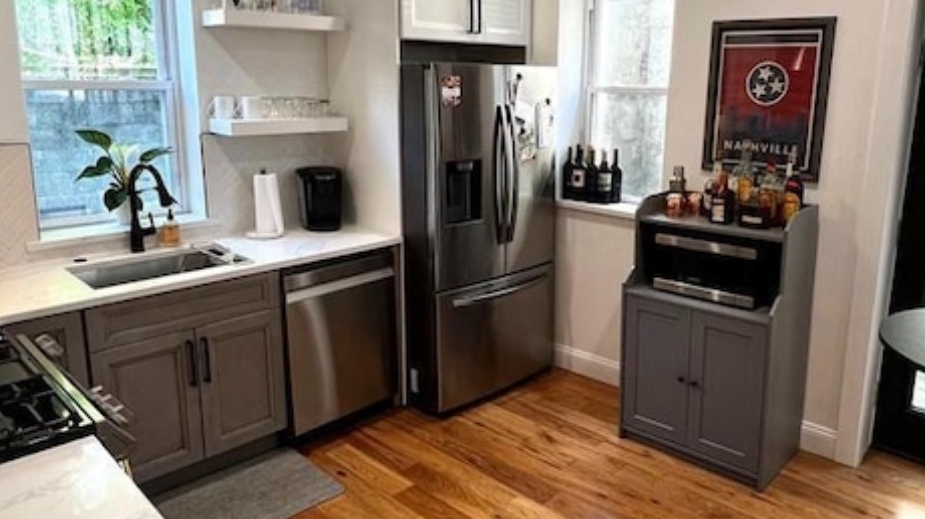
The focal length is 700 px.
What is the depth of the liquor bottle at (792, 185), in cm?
301.8
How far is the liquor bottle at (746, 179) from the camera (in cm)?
313.3
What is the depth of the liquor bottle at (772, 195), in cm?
299.9
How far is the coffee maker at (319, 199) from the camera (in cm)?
359.8
